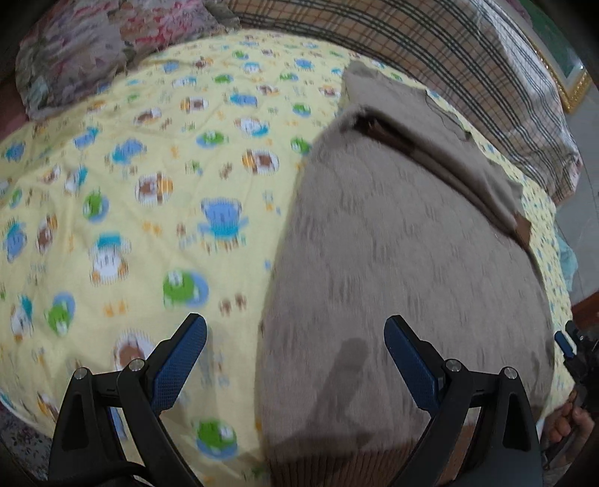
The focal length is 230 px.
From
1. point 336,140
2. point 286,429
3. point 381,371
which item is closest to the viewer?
point 286,429

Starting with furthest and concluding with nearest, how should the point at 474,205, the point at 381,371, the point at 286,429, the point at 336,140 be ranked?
the point at 474,205 > the point at 336,140 > the point at 381,371 > the point at 286,429

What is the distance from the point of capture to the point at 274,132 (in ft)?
0.73

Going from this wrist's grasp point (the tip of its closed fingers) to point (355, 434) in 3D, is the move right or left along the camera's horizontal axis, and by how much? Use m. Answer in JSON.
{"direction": "right", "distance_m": 0.040}

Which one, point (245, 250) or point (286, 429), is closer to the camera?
point (286, 429)

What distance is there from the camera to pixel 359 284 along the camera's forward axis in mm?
161

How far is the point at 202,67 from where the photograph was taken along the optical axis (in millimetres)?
247

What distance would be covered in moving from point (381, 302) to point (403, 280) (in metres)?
0.03

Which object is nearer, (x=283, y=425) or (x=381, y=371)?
(x=283, y=425)

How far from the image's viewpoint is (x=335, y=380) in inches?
5.02

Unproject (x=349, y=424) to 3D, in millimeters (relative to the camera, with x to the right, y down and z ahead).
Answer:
(34, 111, 114)

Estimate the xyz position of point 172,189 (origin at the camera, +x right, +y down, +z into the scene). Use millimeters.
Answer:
(-96, -48, 159)

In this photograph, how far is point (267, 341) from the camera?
0.429 feet

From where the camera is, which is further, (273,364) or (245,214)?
(245,214)

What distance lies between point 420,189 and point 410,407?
22.9 centimetres

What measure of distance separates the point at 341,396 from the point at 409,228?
0.16 metres

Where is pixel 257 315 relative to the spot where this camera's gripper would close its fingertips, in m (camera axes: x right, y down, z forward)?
(-0.023, 0.005, 0.007)

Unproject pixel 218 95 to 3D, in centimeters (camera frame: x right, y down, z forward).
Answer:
(-9.5, -19.2, 22.8)

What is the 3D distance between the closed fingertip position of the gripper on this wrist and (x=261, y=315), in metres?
0.02

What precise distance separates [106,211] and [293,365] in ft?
0.56

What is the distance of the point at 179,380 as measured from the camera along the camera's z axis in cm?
7.7

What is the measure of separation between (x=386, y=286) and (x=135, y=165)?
232 mm

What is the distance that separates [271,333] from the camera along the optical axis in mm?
134

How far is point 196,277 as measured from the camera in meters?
0.14

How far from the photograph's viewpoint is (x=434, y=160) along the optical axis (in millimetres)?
258

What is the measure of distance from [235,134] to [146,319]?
0.605 feet

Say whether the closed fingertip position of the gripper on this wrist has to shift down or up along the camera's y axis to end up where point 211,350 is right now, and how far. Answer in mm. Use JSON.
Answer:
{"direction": "down", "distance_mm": 23}
